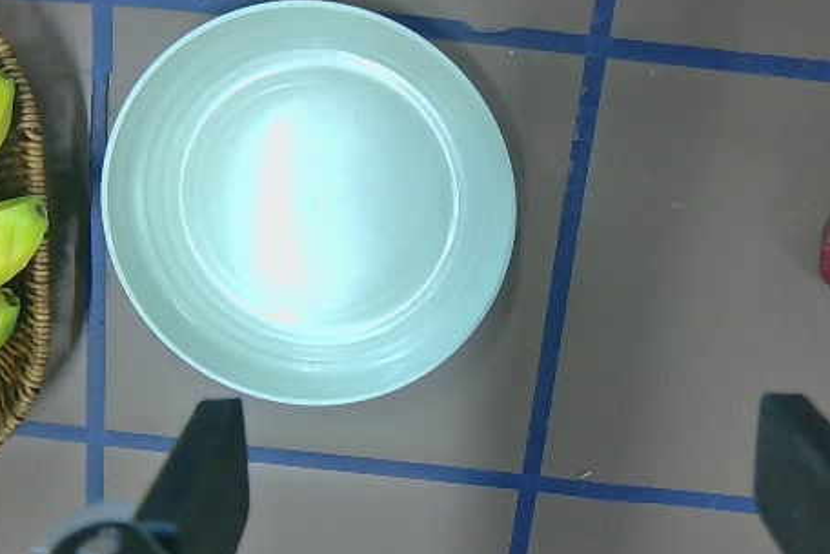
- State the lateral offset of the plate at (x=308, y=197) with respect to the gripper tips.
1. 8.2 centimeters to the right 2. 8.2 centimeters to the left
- 2
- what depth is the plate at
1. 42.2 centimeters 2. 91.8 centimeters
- 1
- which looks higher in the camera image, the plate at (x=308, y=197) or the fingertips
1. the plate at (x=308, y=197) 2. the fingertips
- 1
